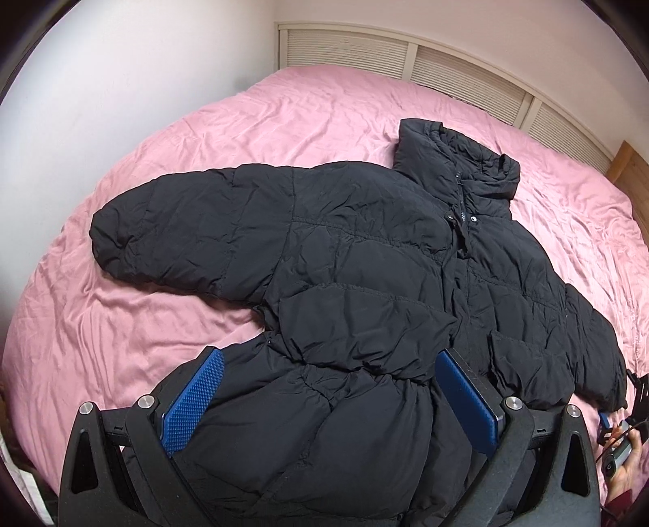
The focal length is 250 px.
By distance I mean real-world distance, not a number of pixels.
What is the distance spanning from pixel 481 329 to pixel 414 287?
4.34 inches

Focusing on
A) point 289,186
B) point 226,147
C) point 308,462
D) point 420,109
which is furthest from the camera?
point 420,109

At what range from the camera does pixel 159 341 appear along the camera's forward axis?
244 mm

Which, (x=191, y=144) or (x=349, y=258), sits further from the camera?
(x=191, y=144)

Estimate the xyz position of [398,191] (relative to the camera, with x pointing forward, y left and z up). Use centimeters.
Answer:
(35.2, -10.3, 12.6)

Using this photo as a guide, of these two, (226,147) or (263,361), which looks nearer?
(263,361)

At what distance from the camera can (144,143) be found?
42.7 centimetres

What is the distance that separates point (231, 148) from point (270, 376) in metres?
0.453

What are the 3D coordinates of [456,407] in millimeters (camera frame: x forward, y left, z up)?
(81, -51, -53)

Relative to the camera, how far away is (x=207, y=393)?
0.088m

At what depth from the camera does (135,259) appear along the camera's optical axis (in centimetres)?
25.7

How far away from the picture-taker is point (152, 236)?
0.269m

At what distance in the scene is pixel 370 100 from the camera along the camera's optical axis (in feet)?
2.309

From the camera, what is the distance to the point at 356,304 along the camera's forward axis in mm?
260

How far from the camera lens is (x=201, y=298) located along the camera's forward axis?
0.289m

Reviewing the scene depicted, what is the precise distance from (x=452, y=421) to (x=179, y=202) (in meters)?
0.427

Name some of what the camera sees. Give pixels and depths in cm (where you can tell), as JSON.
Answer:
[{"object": "black puffer jacket", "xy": [365, 260], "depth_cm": 30.5}, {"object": "white wall", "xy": [122, 81]}, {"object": "wooden panel", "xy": [632, 163]}, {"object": "pink bed sheet", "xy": [203, 134], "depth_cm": 47.6}, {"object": "slatted white headboard", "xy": [467, 77]}]

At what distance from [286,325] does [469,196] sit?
1.237 feet
